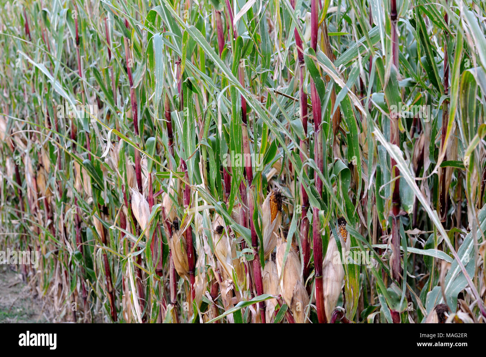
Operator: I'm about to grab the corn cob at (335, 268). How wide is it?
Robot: 53 mm.
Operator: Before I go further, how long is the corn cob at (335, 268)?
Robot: 247 mm.
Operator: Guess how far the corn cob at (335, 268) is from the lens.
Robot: 1122 mm.
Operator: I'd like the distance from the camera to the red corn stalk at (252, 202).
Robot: 1210 mm.
